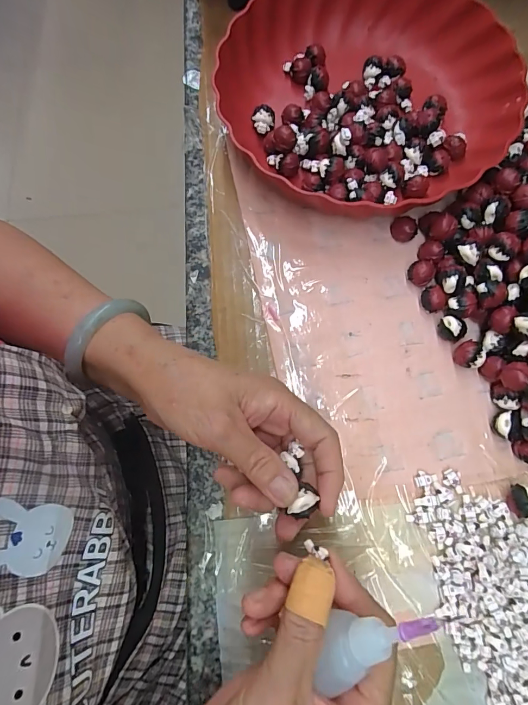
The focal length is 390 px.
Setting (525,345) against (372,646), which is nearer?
(372,646)

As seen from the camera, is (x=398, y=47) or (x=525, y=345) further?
(x=398, y=47)

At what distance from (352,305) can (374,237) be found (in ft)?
0.22

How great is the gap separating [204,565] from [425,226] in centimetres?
30.7

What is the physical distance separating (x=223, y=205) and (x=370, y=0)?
0.25 metres

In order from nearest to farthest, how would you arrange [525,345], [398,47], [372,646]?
[372,646] → [525,345] → [398,47]

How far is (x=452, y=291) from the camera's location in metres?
0.29

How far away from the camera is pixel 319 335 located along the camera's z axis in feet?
0.99

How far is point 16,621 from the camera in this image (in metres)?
0.18

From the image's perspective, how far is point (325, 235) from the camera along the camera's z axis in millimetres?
328

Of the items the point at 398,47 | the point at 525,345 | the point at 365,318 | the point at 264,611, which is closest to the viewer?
the point at 264,611

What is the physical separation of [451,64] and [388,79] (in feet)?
0.21

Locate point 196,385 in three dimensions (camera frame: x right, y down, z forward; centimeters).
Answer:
(-3.7, 1.8, 22.3)

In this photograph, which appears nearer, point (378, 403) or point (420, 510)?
point (420, 510)

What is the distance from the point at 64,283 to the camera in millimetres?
274

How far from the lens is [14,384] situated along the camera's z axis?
19.8 cm

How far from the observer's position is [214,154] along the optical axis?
0.36 metres

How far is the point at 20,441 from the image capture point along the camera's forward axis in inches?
7.40

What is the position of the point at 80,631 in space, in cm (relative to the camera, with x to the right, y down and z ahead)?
(-9.2, 14.0, 20.4)

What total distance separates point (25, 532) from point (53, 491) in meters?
0.02

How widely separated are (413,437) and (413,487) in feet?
0.11

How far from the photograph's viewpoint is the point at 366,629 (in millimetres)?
173

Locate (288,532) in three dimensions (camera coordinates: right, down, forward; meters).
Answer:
(0.015, 0.102, 0.224)
